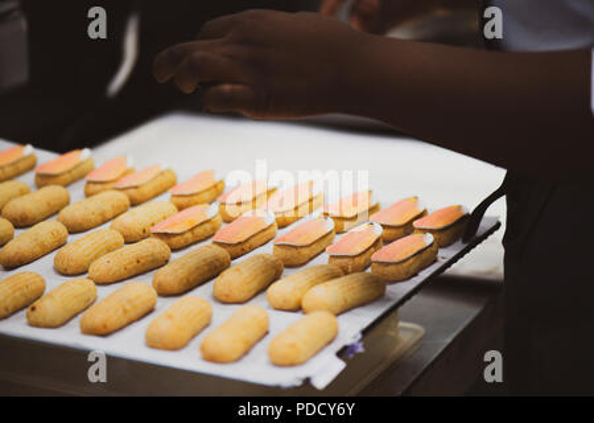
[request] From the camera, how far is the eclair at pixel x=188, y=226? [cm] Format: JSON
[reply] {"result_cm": 116.8}
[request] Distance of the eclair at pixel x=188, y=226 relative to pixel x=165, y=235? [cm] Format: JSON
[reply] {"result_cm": 2.2}
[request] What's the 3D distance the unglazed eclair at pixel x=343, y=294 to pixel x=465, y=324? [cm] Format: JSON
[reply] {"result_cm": 20.0}
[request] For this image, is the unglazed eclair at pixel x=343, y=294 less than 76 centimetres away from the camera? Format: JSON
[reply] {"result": false}
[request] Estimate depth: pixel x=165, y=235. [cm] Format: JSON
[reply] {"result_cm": 116.3}
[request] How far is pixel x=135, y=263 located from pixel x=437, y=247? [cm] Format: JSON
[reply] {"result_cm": 25.5}
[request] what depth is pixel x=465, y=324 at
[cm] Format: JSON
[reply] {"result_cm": 115.6}
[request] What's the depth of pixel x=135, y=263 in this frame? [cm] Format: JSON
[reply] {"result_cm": 109.9}
